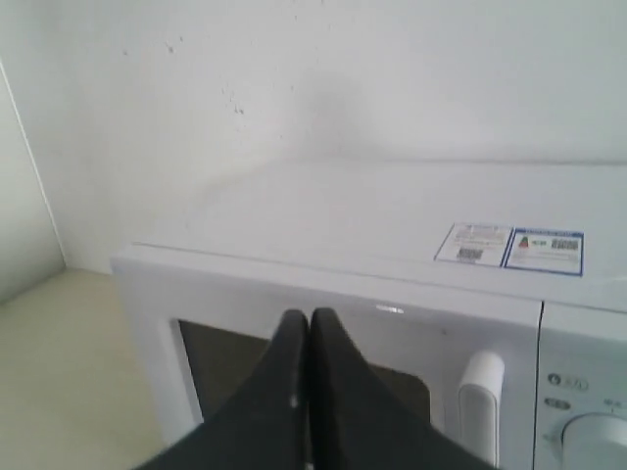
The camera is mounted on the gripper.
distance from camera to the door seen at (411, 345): 300 millimeters
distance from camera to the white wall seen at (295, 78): 615 millimeters
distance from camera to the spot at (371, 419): 71 millimeters
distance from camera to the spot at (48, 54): 845 millimeters
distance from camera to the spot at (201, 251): 406 millimeters
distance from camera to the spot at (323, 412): 80 millimeters
